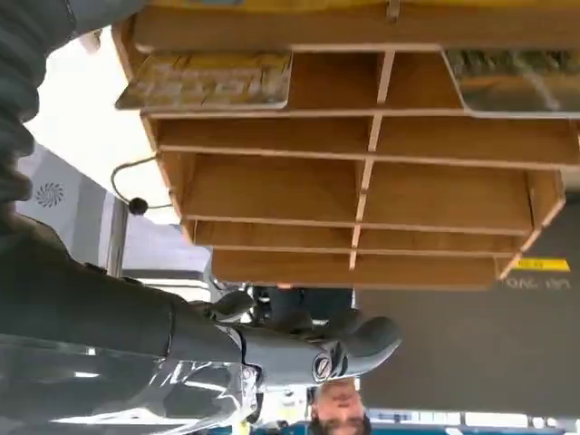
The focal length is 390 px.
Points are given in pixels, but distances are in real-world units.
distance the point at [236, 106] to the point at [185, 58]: 4.2 centimetres
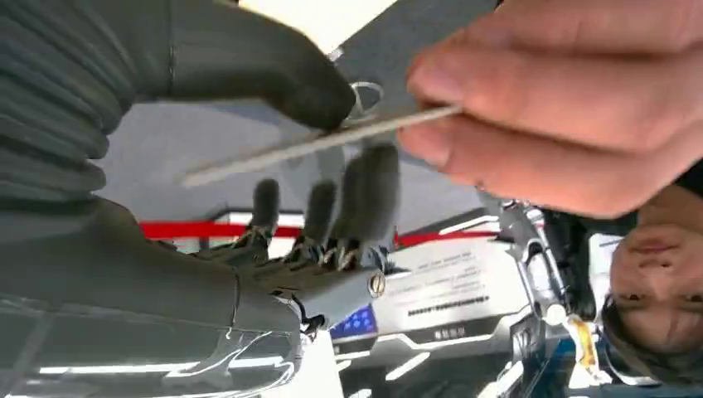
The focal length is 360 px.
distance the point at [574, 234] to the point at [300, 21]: 183.8 centimetres
